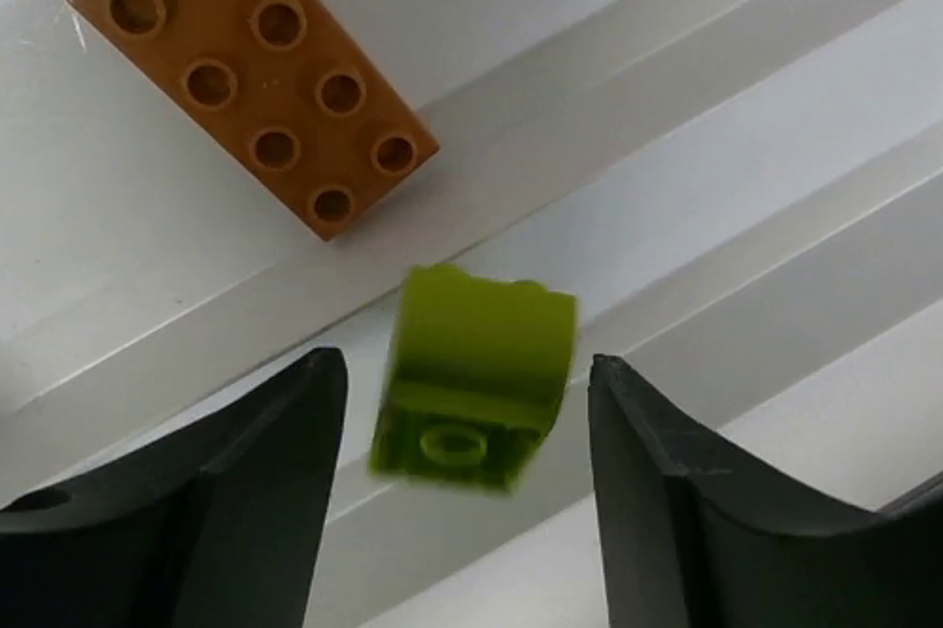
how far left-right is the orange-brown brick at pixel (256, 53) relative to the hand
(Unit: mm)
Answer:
35 mm to the left, more or less.
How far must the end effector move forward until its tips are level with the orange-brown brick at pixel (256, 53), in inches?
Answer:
1.2 in.
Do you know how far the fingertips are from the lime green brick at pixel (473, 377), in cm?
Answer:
It's 1.4 cm.
